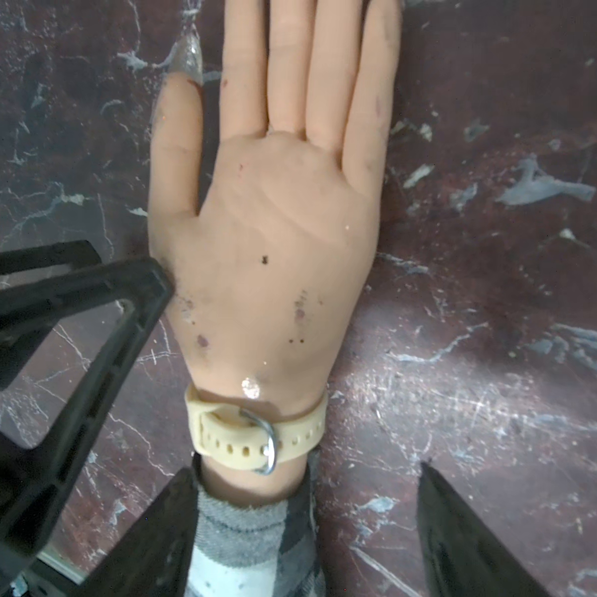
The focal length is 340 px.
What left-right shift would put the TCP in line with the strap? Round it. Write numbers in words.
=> left: three centimetres
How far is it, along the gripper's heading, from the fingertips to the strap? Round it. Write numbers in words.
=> two centimetres
